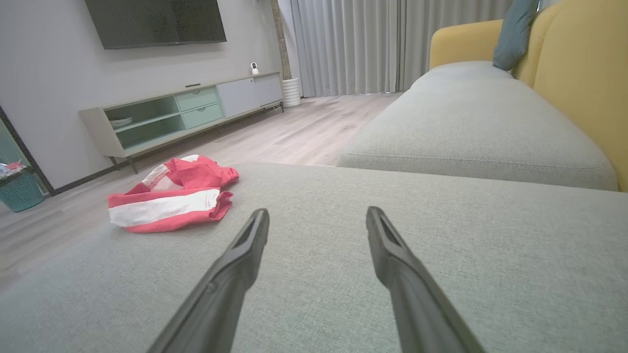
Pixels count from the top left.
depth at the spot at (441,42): 2289 millimetres
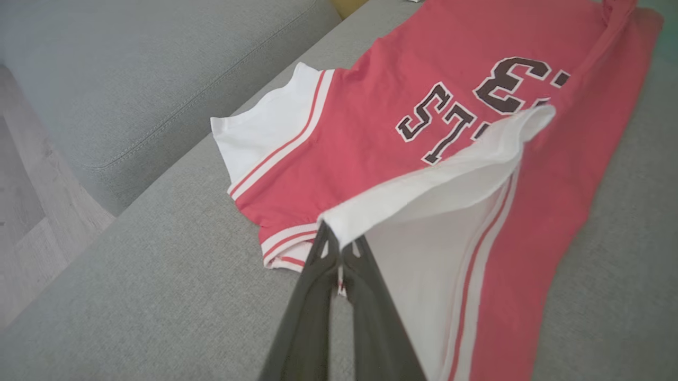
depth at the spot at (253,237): 204 millimetres
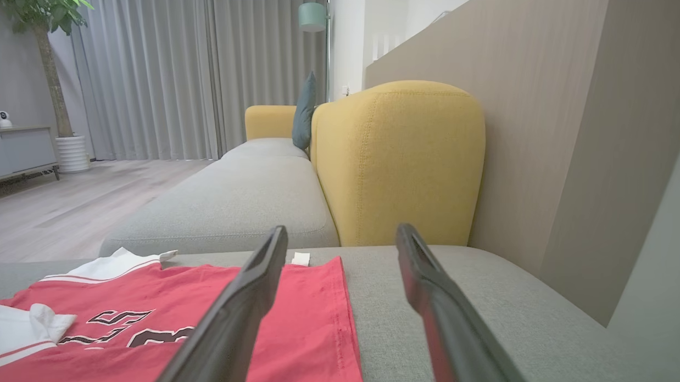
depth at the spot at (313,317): 290 millimetres
